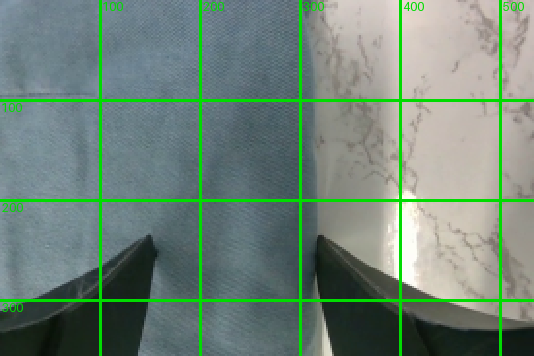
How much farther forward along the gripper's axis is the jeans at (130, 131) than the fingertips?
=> About 2.9 centimetres.
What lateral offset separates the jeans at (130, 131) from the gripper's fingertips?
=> Approximately 4.0 centimetres to the left.
